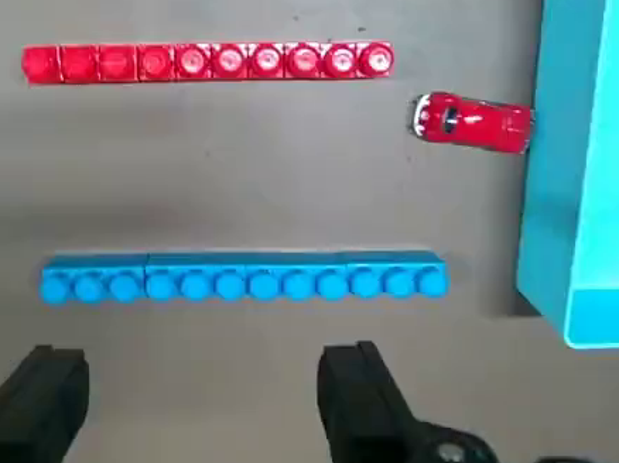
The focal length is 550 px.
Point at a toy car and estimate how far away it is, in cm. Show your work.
Pixel: (444, 119)
Endpoints: (413, 113), (531, 131)
Size in the image = √((531 − 413)² + (131 − 113)²) = 119 px
Actual size ≈ 10.6 cm
Depth = focal length × actual size / size in the image = 550 × 10.6 / 119 = 49.0 cm
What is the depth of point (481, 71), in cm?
51.2
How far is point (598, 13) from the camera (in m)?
0.391
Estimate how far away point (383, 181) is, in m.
0.531
